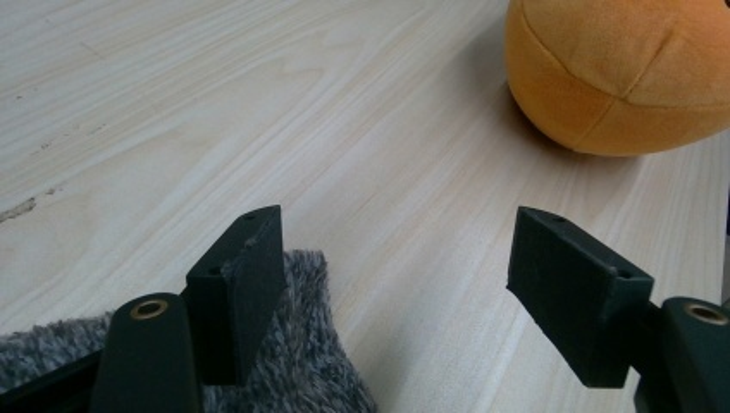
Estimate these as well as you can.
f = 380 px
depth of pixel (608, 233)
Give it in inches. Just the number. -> 7.4
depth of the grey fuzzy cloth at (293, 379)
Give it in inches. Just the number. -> 3.9
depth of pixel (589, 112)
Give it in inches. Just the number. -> 7.0
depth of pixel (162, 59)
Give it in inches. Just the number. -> 7.9
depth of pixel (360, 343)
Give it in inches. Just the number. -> 5.5
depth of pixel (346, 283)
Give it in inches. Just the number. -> 5.9
